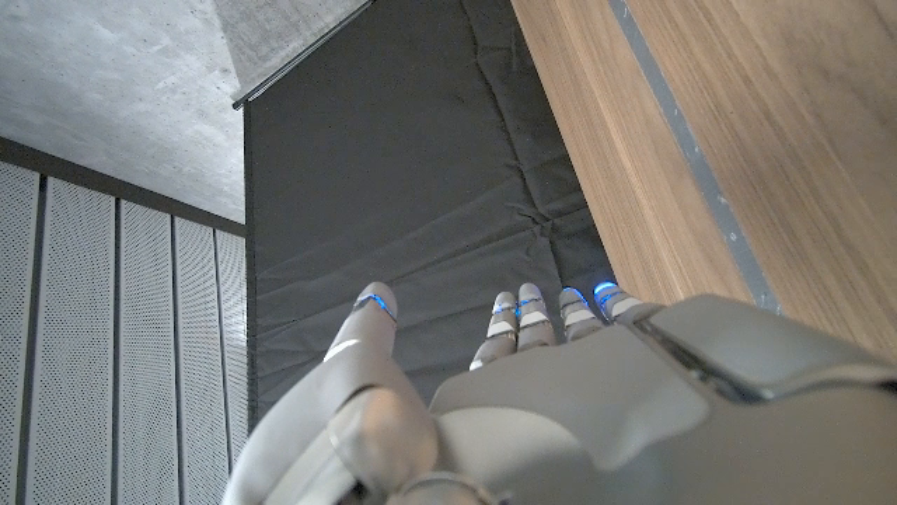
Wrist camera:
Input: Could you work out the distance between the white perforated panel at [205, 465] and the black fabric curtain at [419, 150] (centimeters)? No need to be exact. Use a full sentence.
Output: The actual distance between the white perforated panel at [205, 465] and the black fabric curtain at [419, 150] is close to 157 cm.
